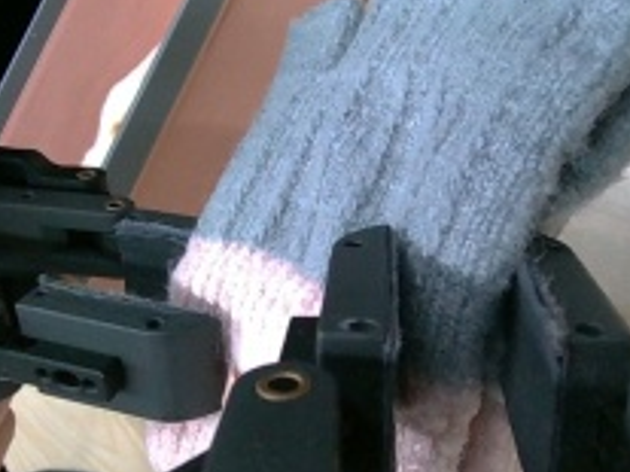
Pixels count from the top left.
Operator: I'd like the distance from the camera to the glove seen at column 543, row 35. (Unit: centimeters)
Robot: 9.2 centimeters
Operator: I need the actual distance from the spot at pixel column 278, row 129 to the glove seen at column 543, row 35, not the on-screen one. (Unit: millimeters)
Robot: 60 millimeters
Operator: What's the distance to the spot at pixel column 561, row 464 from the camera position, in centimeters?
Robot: 7.2 centimeters
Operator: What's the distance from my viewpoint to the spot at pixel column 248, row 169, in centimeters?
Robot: 13.4 centimeters
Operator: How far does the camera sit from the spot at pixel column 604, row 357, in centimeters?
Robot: 6.8 centimeters
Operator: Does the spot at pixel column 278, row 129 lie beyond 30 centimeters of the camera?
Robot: No
